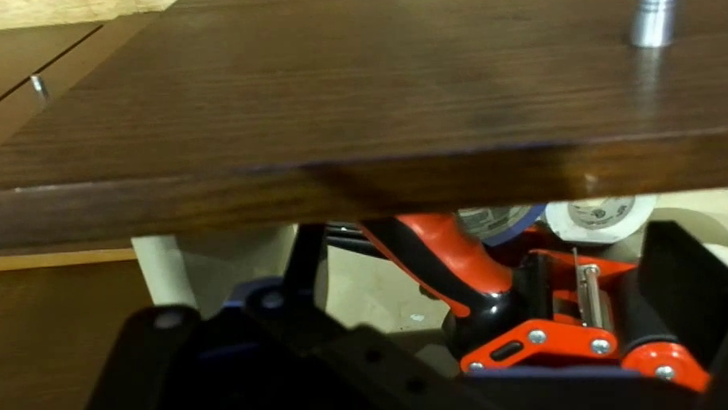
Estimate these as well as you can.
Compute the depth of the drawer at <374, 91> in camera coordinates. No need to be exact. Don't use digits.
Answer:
One hundred fifty-five millimetres.
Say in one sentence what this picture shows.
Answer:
A close view of dark brown furniture with silver knobs, with a red and black tape dispenser and rolls of tape visible below its edge.
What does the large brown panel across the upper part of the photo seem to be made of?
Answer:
Wood, or a wood-look finish
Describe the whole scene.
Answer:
A dark brown panel with a shiny silver knob fills much of the upper part of the view, and another knob is visible at the left. Below the panel's edge, a pale surface holds a red and black tape dispenser, tape rolls and a pale object at the left. Dark, blurry gripper parts cover much of the bottom of the picture.
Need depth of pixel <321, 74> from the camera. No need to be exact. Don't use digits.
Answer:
One hundred seventy millimetres.
